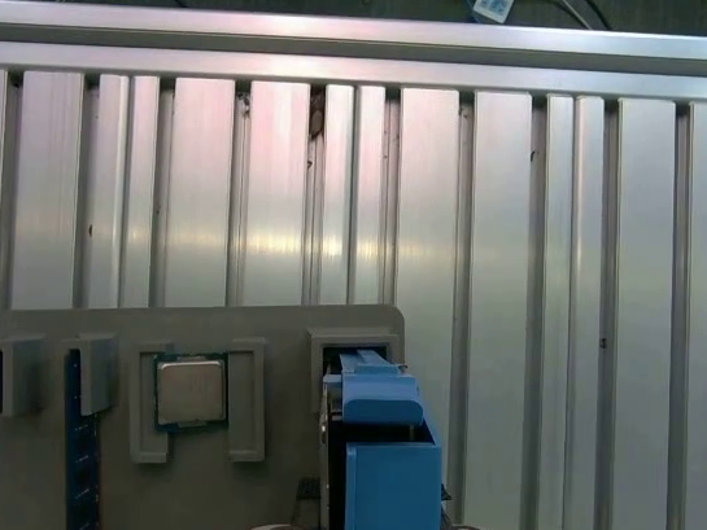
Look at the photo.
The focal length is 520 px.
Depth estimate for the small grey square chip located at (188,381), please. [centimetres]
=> Approx. 25.0 centimetres
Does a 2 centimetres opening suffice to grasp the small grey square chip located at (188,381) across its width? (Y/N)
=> N
